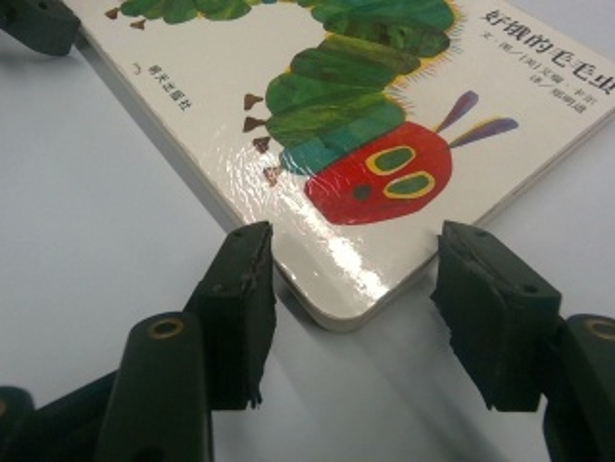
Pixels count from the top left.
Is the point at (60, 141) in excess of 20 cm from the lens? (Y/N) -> N.
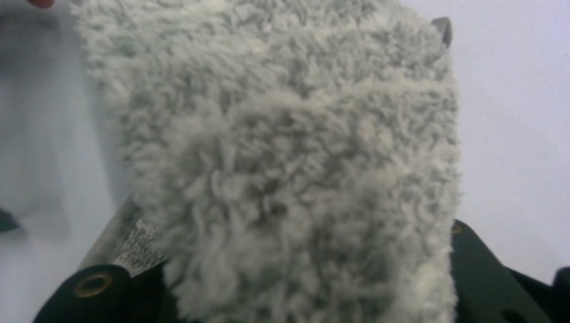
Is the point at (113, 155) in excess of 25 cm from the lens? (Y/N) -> N.
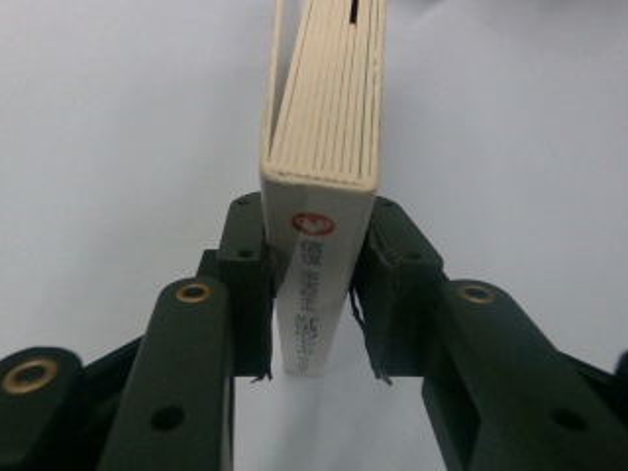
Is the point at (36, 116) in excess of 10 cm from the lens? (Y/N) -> Y.
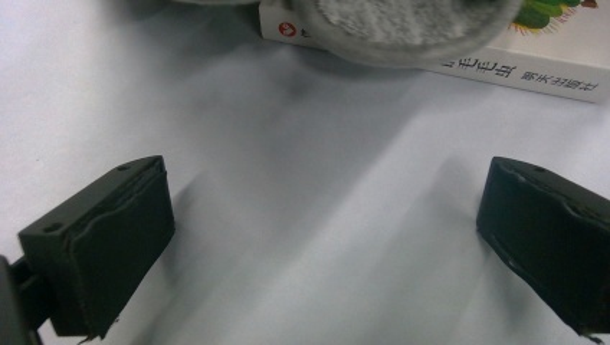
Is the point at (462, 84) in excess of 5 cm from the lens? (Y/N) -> Y.
